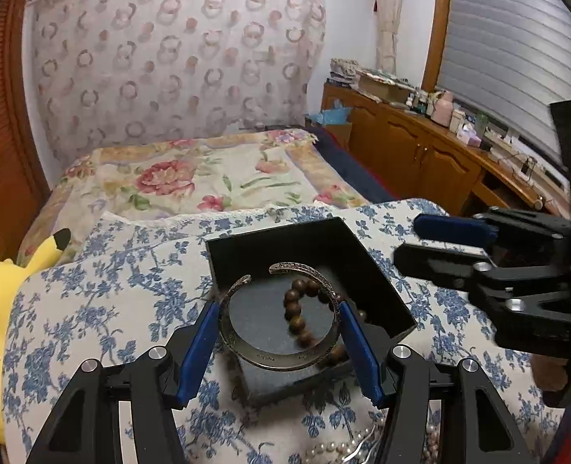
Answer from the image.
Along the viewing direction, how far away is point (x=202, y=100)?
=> 1632 mm.
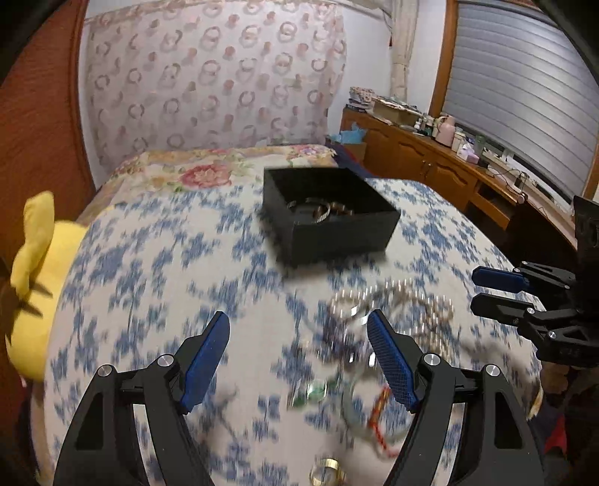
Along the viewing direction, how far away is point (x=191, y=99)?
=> 1429 mm.
